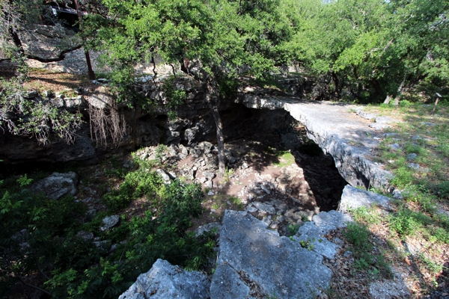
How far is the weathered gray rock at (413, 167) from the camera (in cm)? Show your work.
Opposite edges: (407, 164), (421, 168)
True size ≈ 33.9 cm
Size in pixels = sqrt((421 - 407)^2 + (168 - 164)^2) = 15 px
Focal length ≈ 210 px
Distance from the camera = focal length * true size / size in pixels = 210 * 33.9 / 15 = 474.6 cm
